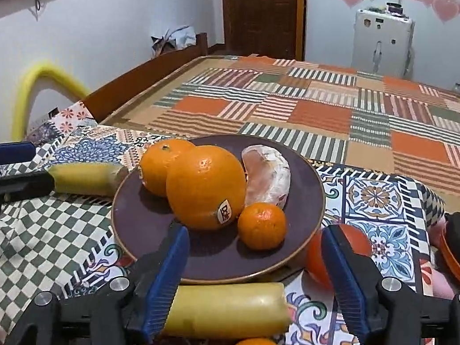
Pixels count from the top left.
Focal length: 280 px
Q: Looking at the gripper camera image, is the small mandarin narrower than 6.2 centimeters?
A: yes
Q: Right or left: which way would the patchwork cover at pixel (328, 109) need to move to be horizontally centred in the frame?
A: left
Q: If the robot picked up the dark round plate at pixel (155, 224), would it need to carry it left or right to reach the patchwork cover at pixel (328, 109)?
A: right
Q: Against the dark round plate at pixel (155, 224), is the small mandarin positioned right or left in this shot?
A: right
